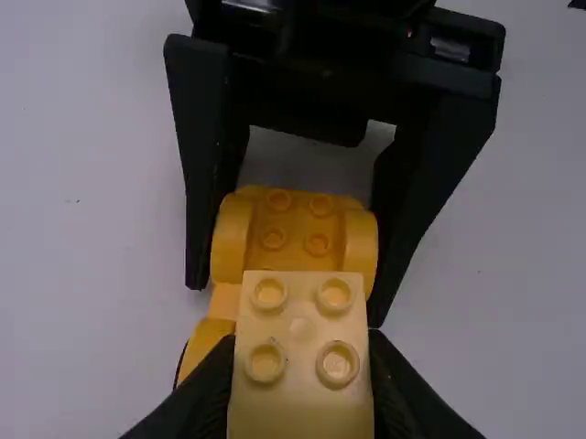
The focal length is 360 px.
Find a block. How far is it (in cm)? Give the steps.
Position in the image: (302, 366)
Endpoints: (234, 354), (368, 354)
Span in pixels = 368 - 234 = 134 px
Physical span ≈ 3.1 cm
Distance = focal length · physical span / span in pixels = 360 · 3.1 / 134 = 8.3 cm
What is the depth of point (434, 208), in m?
0.114
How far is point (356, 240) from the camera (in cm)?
11.6
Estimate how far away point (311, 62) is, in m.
0.104
